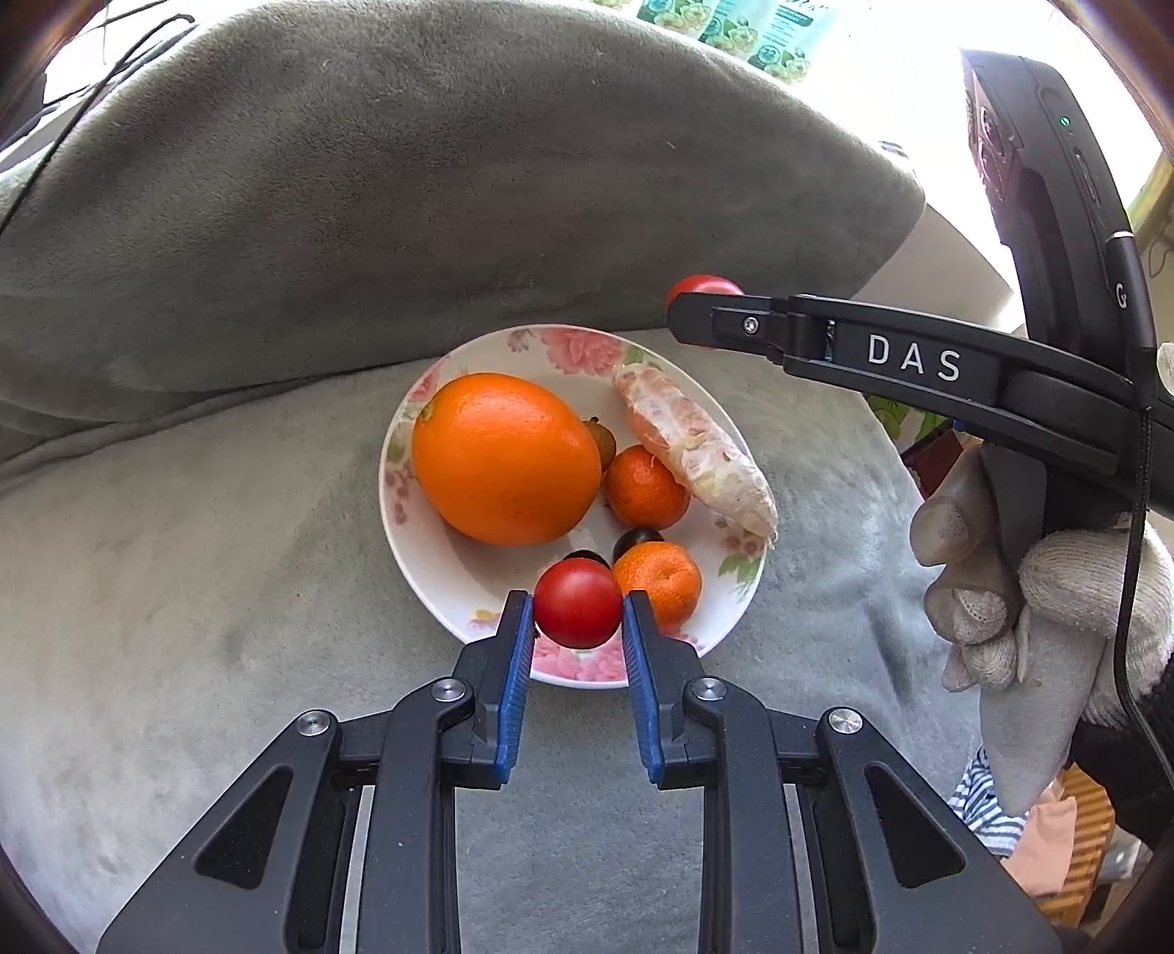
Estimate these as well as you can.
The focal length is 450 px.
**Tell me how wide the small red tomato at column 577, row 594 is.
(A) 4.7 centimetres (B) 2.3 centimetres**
(B)

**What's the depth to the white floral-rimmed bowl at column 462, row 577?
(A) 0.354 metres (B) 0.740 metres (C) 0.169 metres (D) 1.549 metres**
(C)

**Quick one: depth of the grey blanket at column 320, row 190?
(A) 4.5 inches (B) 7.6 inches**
(A)

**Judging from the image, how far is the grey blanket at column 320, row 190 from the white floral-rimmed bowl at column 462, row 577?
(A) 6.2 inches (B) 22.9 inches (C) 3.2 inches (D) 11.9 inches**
(A)

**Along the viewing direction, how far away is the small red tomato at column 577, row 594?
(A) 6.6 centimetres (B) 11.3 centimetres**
(B)

